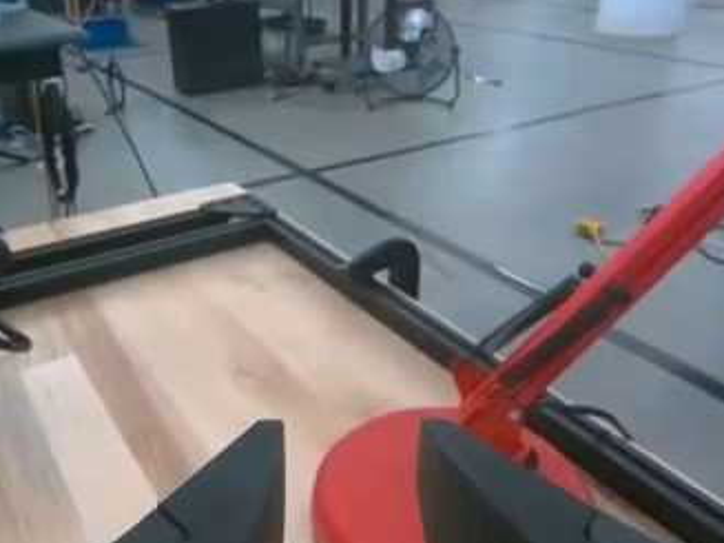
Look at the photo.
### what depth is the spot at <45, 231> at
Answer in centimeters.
70.8 cm

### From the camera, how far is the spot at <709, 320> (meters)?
2.301 m

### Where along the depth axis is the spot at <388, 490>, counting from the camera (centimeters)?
37.4 cm

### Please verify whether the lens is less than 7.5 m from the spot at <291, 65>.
yes

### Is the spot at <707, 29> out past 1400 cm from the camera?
no

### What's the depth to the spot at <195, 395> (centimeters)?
49.1 cm

